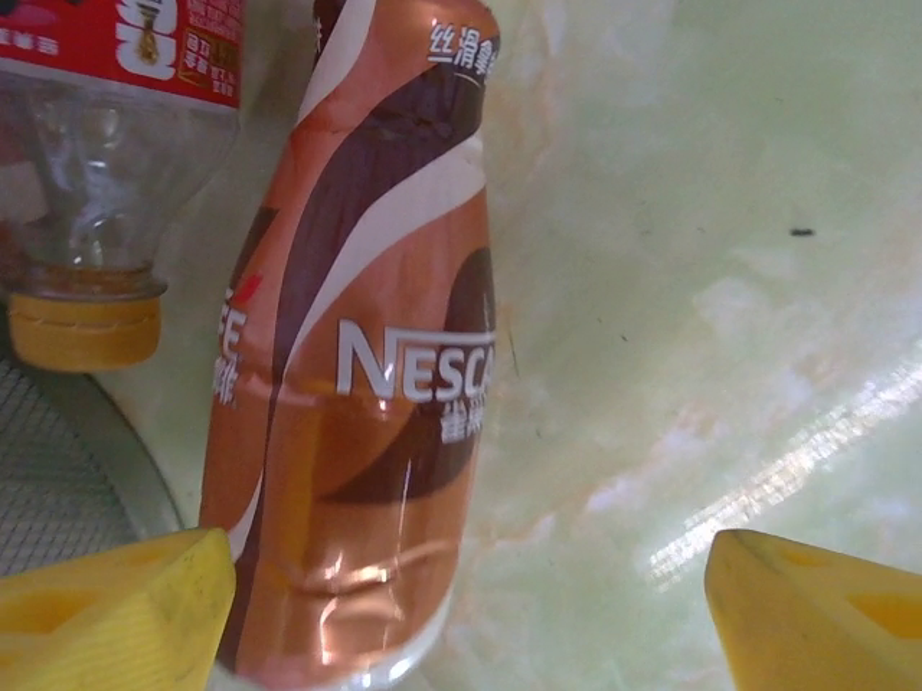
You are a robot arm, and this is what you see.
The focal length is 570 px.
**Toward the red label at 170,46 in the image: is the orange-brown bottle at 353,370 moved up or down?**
up

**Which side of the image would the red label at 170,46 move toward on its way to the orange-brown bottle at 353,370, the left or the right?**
right

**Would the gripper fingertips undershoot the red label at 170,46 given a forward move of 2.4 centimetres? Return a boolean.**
true

